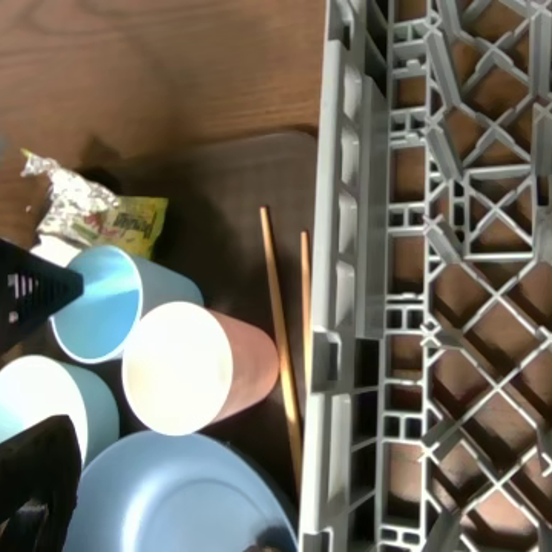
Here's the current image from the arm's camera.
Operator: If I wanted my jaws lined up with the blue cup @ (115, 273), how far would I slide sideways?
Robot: left: 15.5cm
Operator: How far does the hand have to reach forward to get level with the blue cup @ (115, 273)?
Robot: 24.5cm
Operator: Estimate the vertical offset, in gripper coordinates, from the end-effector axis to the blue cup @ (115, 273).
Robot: down: 7.4cm
